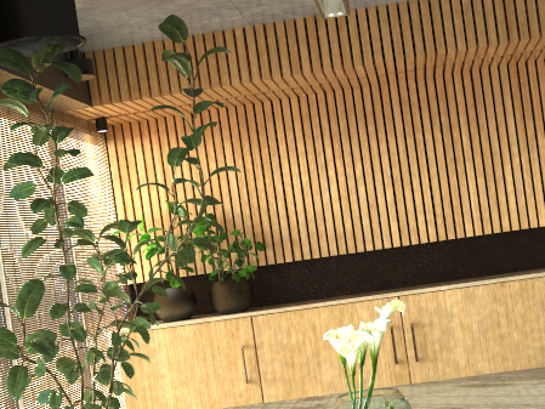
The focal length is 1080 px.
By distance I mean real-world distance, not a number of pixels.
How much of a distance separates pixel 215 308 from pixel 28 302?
2946 mm

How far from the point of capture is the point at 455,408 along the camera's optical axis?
4538 mm

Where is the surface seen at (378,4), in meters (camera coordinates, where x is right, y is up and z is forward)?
(0.81, 1.52, 8.31)

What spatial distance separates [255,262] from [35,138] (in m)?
2.99

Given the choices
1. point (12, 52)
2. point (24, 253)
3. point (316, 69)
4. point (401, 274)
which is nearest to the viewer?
point (12, 52)

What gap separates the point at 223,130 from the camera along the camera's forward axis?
9633 mm

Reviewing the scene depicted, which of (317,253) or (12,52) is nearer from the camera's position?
(12,52)

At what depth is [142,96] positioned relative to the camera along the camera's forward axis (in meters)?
8.57

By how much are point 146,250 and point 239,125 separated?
139cm

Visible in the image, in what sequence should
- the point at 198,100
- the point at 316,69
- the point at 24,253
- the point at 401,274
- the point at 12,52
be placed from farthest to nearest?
1. the point at 401,274
2. the point at 198,100
3. the point at 316,69
4. the point at 24,253
5. the point at 12,52

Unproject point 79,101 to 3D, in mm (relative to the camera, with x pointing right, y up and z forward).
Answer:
(-1460, 776, 8346)

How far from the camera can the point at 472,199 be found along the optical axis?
9315 mm

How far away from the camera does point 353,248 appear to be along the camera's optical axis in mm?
9434

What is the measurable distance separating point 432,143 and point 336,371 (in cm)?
217

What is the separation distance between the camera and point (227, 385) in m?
8.94

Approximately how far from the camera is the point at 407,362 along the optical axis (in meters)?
8.77

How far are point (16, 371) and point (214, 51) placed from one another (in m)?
2.36

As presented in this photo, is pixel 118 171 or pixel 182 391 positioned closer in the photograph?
pixel 182 391

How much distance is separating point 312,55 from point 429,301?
2196mm

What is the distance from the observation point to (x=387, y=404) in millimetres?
3518

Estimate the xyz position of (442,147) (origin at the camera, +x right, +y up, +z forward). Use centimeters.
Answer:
(148, 50, 936)

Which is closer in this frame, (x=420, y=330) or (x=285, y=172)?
(x=420, y=330)

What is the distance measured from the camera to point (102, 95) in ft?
28.3
